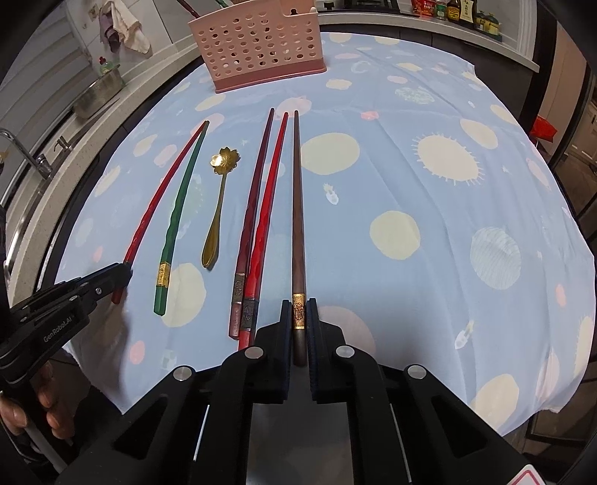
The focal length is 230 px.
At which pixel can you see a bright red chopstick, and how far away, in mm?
(269, 209), 161 mm

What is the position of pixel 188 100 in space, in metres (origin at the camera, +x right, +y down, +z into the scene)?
(-0.199, -0.267, 0.313)

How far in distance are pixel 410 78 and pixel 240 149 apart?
0.268 metres

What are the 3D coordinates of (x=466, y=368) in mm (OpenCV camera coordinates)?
(93, 66, 92)

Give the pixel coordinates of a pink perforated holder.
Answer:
(261,45)

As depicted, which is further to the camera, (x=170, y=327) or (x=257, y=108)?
(x=257, y=108)

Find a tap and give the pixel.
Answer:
(22, 149)

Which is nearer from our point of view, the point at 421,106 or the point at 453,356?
the point at 453,356

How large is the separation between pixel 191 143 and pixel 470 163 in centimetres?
29.4

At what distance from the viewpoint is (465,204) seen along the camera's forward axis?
0.137 metres

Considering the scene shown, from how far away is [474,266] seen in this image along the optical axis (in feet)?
0.384

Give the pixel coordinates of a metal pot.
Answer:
[99,93]

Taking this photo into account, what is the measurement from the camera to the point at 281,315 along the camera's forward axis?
0.353 ft

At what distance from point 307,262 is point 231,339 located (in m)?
0.065

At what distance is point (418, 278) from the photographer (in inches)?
4.81

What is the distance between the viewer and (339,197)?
0.517ft

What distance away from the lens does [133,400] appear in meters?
0.111

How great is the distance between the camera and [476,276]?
114 millimetres

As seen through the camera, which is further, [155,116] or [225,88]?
[155,116]

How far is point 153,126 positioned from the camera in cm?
29.5

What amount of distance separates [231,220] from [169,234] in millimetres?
60

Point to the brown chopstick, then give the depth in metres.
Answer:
(297,209), 0.158 metres
